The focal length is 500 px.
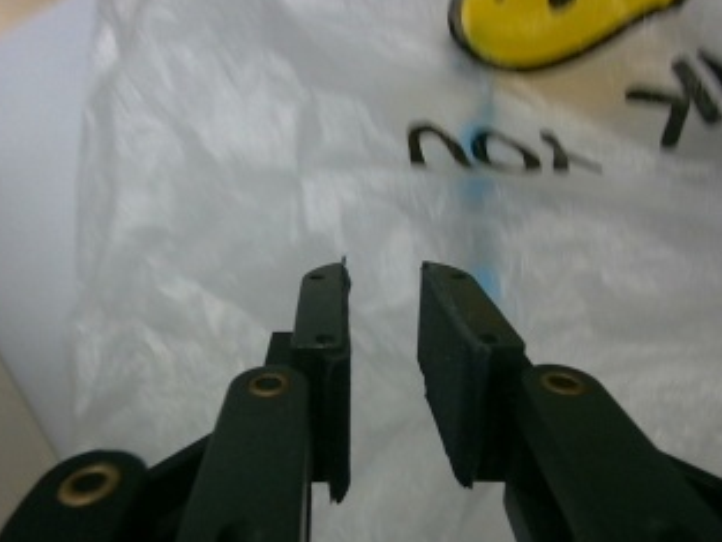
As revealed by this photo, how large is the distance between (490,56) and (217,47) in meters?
0.139

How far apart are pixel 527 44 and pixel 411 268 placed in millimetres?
116

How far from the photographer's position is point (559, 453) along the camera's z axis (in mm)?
58

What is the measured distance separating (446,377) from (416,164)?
14.1 centimetres

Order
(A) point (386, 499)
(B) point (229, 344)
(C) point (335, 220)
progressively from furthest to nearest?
(C) point (335, 220) > (B) point (229, 344) > (A) point (386, 499)

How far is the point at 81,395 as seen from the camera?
177 mm

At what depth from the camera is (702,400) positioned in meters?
0.163

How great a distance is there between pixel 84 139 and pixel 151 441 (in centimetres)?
15.3

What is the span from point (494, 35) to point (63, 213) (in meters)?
0.208

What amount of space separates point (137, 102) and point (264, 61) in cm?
6.7

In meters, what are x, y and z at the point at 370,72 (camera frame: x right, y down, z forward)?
(0.004, -0.097, 0.245)

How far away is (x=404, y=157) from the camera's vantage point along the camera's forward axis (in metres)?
0.217

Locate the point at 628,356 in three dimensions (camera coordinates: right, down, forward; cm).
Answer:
(9.0, 2.9, 17.1)

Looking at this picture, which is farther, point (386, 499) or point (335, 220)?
point (335, 220)

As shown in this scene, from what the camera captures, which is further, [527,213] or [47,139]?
[47,139]

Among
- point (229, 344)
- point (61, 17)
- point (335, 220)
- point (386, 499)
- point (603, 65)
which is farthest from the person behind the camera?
point (61, 17)

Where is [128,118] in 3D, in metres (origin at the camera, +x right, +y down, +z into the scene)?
(-0.114, -0.074, 0.240)

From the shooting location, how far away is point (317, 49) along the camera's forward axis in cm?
25.6

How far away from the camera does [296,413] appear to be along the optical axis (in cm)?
6.6

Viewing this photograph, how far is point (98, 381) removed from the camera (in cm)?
17.9

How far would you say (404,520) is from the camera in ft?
0.499

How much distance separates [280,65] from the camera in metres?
0.252

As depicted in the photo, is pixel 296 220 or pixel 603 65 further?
pixel 603 65
